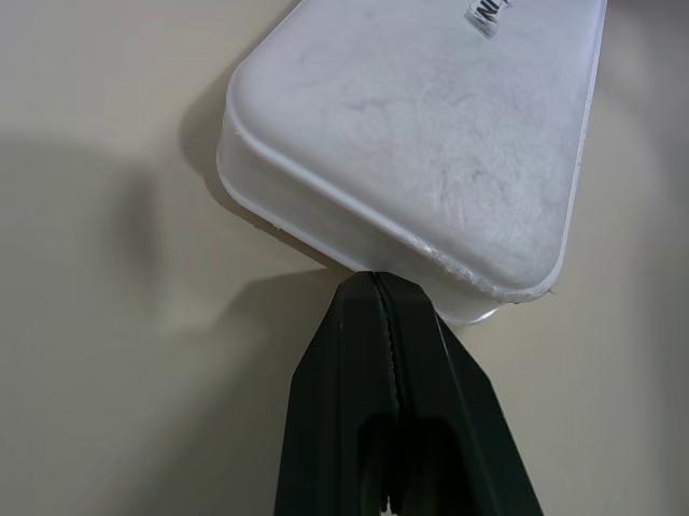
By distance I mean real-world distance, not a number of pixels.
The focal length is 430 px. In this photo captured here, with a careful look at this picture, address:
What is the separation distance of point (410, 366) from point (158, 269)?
6.0cm

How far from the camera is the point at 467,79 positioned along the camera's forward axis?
0.341 feet

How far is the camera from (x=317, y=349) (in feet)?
0.223

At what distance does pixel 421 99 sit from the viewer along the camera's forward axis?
0.096m

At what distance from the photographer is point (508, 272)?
0.277 feet

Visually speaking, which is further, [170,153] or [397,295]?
[170,153]

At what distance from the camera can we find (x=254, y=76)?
0.278ft

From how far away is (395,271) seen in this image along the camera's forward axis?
94mm

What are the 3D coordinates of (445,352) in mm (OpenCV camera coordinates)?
(16, 14, 65)

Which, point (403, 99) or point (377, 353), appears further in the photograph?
point (403, 99)

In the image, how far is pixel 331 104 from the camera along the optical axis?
0.286ft

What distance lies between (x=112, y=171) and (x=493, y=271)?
0.087 meters

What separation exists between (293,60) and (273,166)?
25 millimetres

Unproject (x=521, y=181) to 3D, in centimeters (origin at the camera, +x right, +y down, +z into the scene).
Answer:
(4.0, -1.8, 9.5)

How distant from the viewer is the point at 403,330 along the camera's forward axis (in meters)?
0.068

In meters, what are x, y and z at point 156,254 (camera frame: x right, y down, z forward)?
(-0.041, -0.001, 0.093)

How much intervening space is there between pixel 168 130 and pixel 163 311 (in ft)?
0.154

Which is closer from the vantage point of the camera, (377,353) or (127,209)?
(377,353)

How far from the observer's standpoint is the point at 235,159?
88 mm
